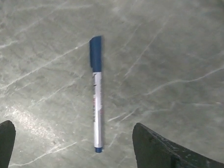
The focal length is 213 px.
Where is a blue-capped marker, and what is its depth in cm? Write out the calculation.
Location: (96, 93)
Opposite edges: (95, 36), (98, 152)
Size in pixels = √((98 - 95)² + (152 - 36)²) = 116 px
True size ≈ 14.2 cm
Distance = focal length × true size / size in pixels = 213 × 14.2 / 116 = 26.1 cm
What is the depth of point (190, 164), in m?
0.073
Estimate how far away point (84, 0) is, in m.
0.254
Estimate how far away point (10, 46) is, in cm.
27.0
